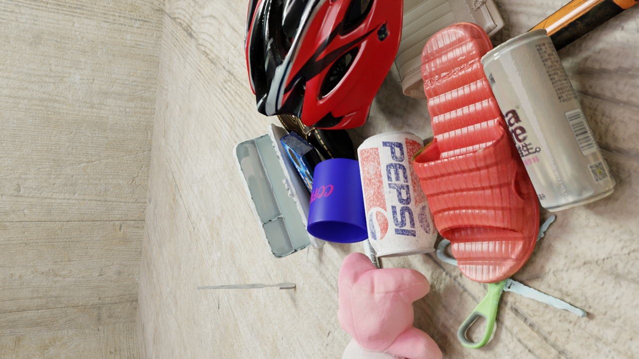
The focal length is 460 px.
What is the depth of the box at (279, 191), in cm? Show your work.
Edges: (270, 123), (315, 247)
Actual size across the view ≈ 20.7 cm
Size in the image = √((315 − 270)² + (247 − 123)²) = 132 px
Depth = focal length × actual size ÷ size in the image = 460 × 20.7 ÷ 132 = 72.1 cm
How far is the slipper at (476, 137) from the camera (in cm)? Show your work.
Edges: (433, 34), (506, 279)
Actual size across the view ≈ 23.7 cm
Size in the image = √((506 − 433)² + (279 − 34)²) = 256 px
Depth = focal length × actual size ÷ size in the image = 460 × 23.7 ÷ 256 = 42.6 cm
